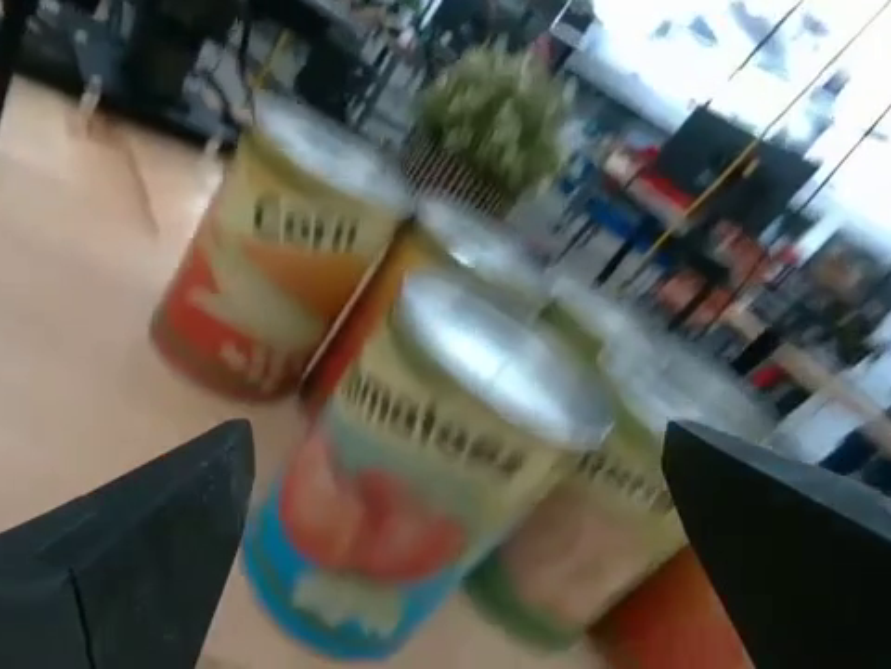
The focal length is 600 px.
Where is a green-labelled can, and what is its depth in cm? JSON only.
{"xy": [598, 532], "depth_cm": 18.8}
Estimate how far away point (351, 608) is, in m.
0.169
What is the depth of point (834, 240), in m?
3.433
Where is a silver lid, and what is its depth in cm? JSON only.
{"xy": [500, 355], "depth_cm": 16.6}
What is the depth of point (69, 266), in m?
0.248
